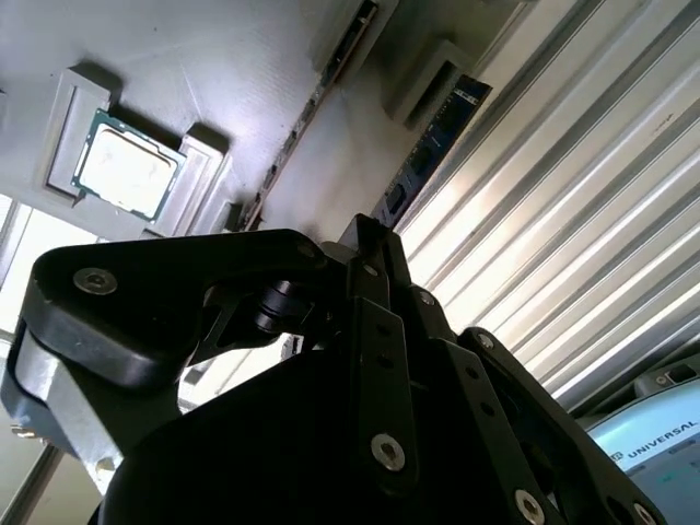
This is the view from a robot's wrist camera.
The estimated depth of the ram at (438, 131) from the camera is 146 mm.
